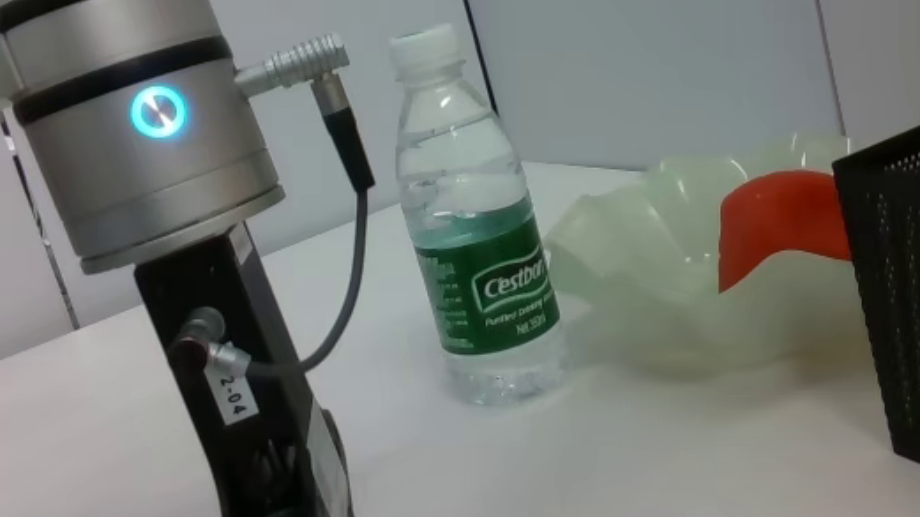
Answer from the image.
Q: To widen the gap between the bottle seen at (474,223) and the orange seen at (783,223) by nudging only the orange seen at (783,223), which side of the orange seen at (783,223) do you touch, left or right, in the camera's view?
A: left
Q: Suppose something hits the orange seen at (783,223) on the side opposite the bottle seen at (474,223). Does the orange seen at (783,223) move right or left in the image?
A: left
